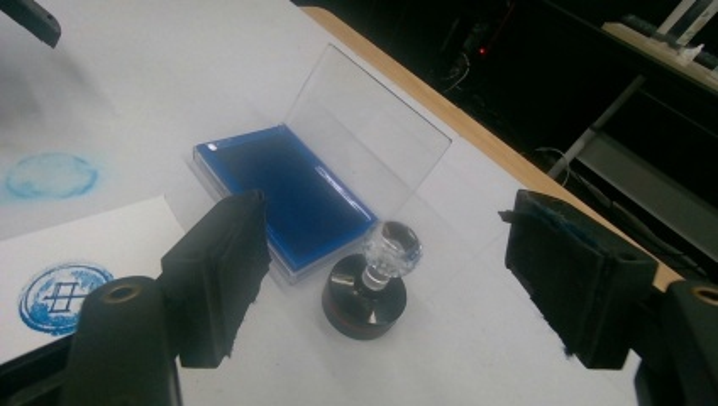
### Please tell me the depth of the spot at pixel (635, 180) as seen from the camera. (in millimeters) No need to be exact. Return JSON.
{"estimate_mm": 1466}

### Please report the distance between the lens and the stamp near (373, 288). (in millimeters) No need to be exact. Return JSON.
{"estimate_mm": 224}

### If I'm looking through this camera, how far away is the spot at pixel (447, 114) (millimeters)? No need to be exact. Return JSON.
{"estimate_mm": 530}

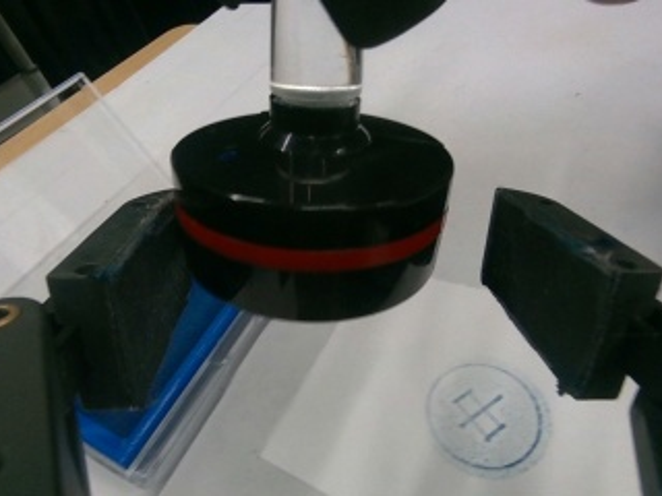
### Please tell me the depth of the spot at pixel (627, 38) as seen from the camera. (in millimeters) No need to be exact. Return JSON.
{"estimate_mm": 340}

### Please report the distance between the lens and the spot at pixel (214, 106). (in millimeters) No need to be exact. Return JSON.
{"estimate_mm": 381}

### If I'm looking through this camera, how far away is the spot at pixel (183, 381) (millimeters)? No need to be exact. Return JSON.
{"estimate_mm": 181}

